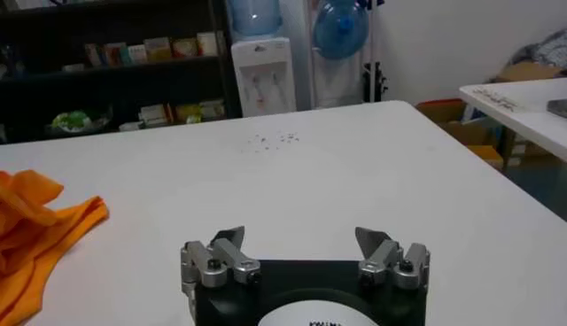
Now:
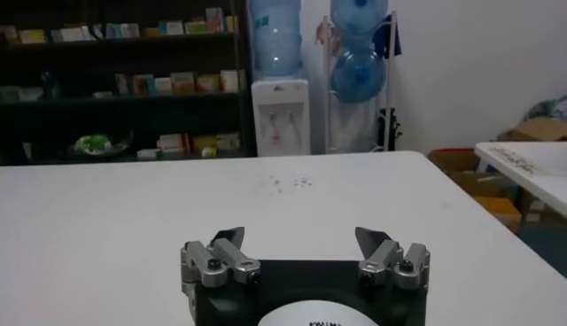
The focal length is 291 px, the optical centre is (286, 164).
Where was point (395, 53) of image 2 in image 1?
[378, 3]
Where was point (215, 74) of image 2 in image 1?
[192, 38]
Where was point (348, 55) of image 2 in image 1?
[329, 7]
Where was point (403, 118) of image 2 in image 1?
[388, 72]
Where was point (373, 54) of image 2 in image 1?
[355, 5]
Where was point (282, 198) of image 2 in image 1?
[269, 155]
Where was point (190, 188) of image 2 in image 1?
[176, 152]
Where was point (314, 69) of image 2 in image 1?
[295, 26]
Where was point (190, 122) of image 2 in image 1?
[171, 91]
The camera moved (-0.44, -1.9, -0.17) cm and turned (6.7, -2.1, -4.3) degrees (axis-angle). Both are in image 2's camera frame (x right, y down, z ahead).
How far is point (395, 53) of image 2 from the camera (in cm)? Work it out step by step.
In image 1: (378, 3)
Lens distortion: small
Without the rotation = (378, 3) rotated by (-6.7, 2.1, 4.3) degrees = (395, 50)
Shift in y = 50 - 53 = -3 px, too small to triangulate
Depth by eye: about 147.1 cm
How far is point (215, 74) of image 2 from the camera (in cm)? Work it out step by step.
In image 1: (192, 38)
Lens distortion: small
Without the rotation = (192, 38) rotated by (-6.7, 2.1, 4.3) degrees = (215, 72)
Shift in y = 72 - 74 = -2 px, too small to triangulate
Depth by eye: about 179.5 cm
